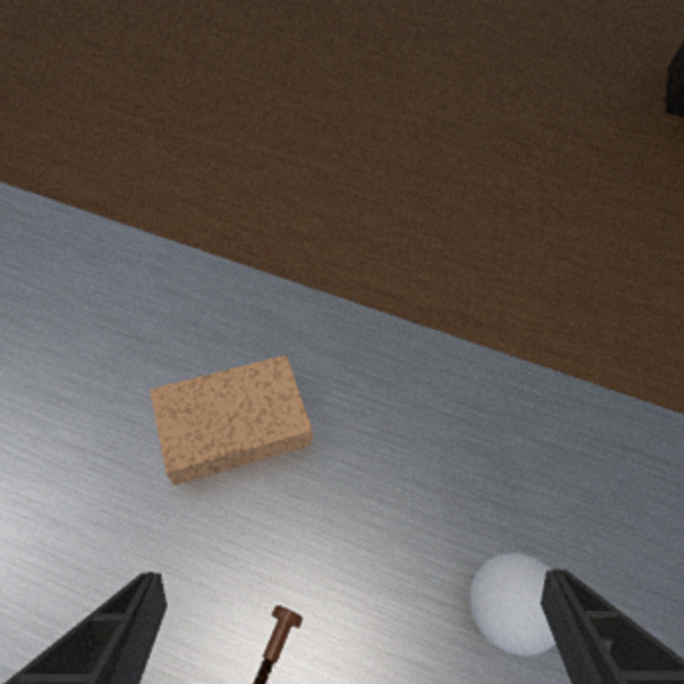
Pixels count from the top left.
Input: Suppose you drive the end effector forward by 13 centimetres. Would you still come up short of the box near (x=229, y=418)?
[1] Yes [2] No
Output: [1]
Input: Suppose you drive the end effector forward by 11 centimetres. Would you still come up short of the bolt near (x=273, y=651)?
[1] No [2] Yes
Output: [2]
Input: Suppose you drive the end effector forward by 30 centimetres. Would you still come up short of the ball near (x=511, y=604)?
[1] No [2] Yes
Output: [1]
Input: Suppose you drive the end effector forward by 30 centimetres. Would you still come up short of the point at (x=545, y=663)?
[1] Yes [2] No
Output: [2]
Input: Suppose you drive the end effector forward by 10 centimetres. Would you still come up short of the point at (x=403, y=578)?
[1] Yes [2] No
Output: [1]
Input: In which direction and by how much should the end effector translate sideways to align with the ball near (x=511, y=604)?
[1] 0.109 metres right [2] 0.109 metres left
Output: [1]
